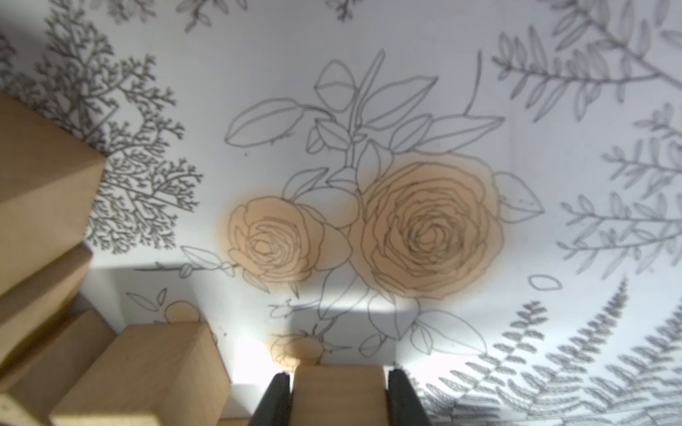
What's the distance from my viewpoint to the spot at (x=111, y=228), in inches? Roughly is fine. It's 3 inches away.
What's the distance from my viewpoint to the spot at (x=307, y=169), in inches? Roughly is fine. It's 3 inches away.
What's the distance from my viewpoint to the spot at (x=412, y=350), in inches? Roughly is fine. It's 4 inches away.
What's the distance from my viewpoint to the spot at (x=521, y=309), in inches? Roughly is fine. It's 4 inches away.
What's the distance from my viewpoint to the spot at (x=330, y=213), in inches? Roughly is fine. It's 3 inches away.
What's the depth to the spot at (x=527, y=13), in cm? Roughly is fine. Depth: 6 centimetres.
